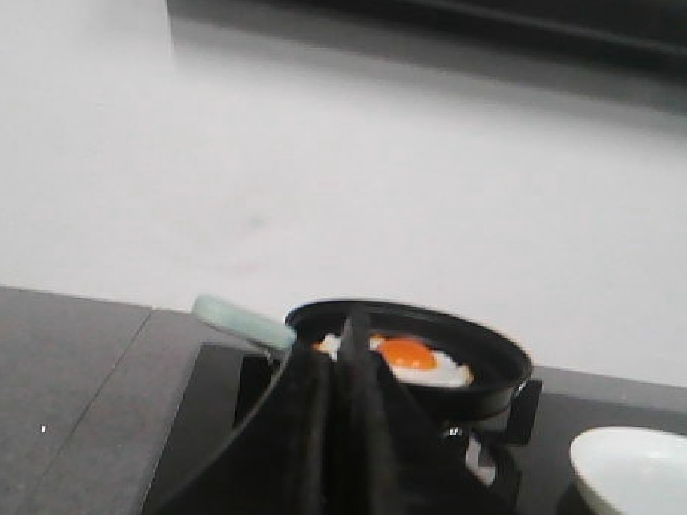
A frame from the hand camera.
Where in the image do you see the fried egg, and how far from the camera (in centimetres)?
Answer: 419,362, 48.5 centimeters
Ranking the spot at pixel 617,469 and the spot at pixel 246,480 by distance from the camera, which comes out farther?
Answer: spot at pixel 617,469
